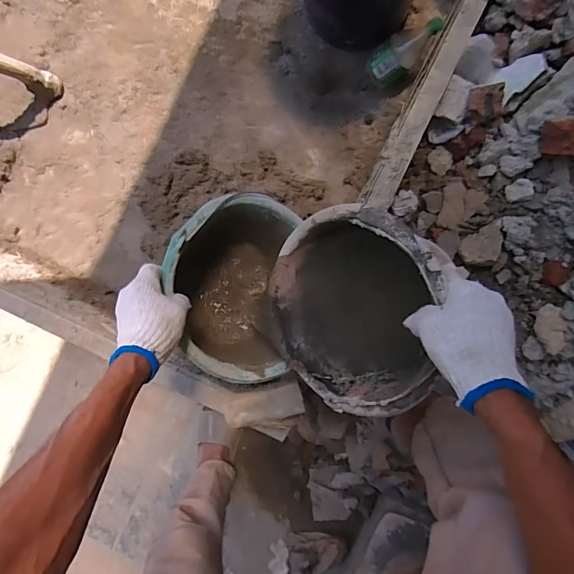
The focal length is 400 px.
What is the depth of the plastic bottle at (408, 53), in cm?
92.4
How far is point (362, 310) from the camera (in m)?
0.472
